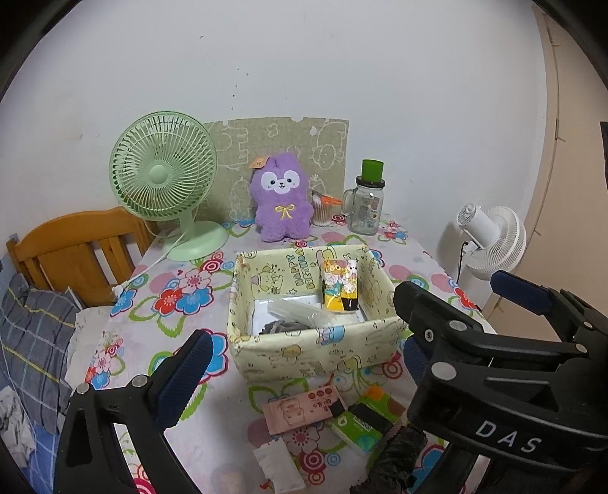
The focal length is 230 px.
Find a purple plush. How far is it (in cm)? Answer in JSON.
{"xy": [279, 186], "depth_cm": 51.7}
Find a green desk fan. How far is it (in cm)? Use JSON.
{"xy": [163, 162], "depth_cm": 31.5}
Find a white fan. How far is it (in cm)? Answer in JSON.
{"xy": [497, 232], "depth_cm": 60.0}
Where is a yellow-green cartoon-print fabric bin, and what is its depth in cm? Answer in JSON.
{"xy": [284, 271], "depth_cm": 34.8}
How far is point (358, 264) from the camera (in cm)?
36.5
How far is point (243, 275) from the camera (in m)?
0.319
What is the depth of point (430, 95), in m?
0.501
